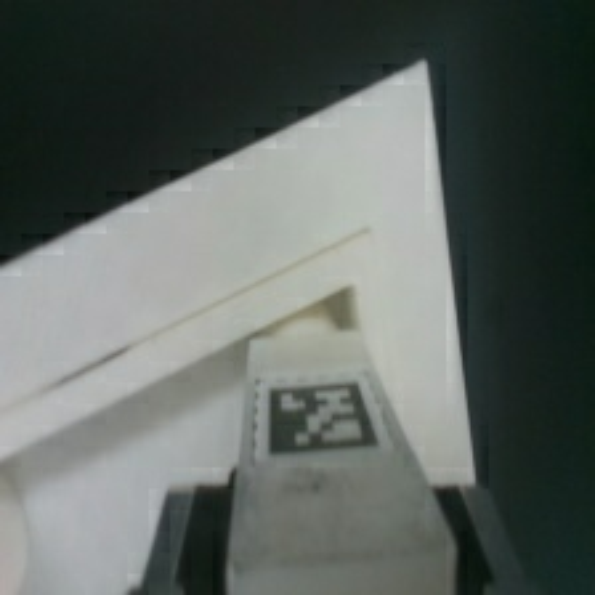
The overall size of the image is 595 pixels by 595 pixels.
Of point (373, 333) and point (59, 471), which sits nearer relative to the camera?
point (373, 333)

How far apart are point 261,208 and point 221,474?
0.203 ft

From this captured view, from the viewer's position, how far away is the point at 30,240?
13.6 centimetres

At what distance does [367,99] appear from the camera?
0.362 ft

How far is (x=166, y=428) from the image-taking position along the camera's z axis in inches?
5.65

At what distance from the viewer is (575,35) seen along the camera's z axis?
14.0 cm

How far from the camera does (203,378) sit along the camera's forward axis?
14.2cm

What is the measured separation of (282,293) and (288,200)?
0.014 meters

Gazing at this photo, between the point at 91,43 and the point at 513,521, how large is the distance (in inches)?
6.86

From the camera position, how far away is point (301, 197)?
0.112 metres

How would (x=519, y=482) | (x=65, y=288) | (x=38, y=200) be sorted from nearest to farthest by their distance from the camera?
(x=65, y=288), (x=38, y=200), (x=519, y=482)

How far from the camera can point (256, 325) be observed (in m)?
0.115

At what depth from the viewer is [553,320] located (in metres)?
0.151

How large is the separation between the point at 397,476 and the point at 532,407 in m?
0.111

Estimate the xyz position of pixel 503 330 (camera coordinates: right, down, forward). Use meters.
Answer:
(0.072, 0.008, 0.150)

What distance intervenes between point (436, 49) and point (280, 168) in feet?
0.206

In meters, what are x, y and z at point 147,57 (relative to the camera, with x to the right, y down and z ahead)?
(-0.048, -0.042, 0.132)

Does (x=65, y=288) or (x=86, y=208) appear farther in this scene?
(x=86, y=208)

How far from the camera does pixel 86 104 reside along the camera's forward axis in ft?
0.435

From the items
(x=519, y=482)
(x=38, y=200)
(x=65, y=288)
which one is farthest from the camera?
(x=519, y=482)

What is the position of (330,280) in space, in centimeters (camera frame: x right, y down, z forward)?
(0.8, -0.2, 11.5)

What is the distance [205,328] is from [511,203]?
10.6cm

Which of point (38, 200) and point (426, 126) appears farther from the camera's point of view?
point (38, 200)
